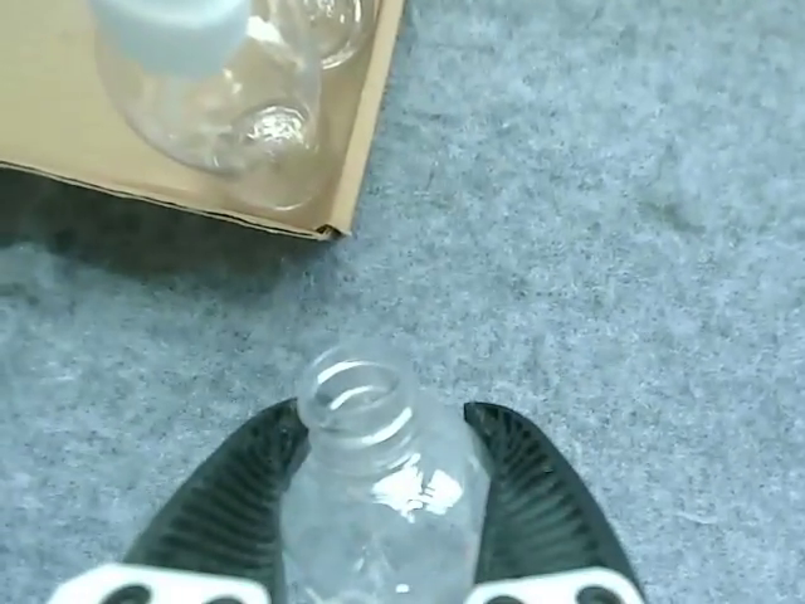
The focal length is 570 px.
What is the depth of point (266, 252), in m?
0.19
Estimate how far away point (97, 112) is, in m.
0.18
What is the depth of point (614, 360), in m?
0.21
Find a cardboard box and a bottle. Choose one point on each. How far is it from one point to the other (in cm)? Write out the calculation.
Cardboard box: pixel (63, 132), depth ≈ 18.3 cm
Bottle: pixel (244, 118), depth ≈ 18.6 cm
Gap across the image ≈ 5.8 cm
Depth gap = 18.6 - 18.3 = 0.3 cm
Distance = √(gap across the image² + depth gap²) = √(5.8² + 0.3²) = 5.8 cm
